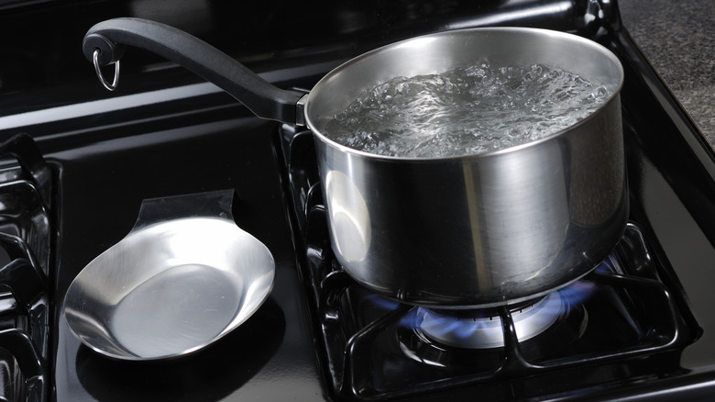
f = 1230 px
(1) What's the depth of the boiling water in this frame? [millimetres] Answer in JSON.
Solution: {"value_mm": 753}
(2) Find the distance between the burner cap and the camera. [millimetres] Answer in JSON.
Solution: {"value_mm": 732}
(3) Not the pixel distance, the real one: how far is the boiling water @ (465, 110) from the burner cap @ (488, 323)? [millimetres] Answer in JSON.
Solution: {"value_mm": 130}
